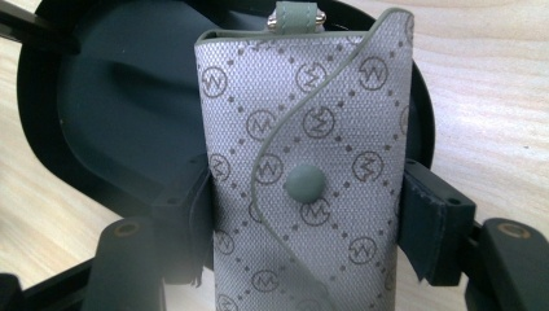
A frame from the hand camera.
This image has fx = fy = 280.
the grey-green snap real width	10 mm
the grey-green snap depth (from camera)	76 mm
